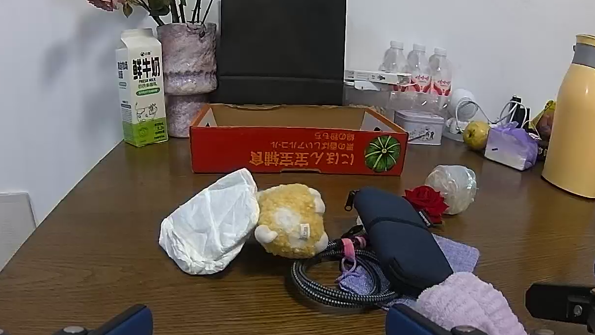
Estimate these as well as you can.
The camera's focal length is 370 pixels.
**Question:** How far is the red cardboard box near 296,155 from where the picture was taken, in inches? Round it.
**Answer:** Approx. 21 in.

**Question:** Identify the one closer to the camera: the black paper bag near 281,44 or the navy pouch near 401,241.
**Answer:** The navy pouch.

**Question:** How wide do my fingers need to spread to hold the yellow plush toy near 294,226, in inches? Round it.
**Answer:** Approx. 2 in.

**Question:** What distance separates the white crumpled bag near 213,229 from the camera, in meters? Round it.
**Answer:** Approx. 0.30 m.

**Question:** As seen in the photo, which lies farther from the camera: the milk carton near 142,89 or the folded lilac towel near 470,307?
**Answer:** The milk carton.

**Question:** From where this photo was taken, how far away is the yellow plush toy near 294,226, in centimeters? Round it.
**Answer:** Approx. 27 cm.

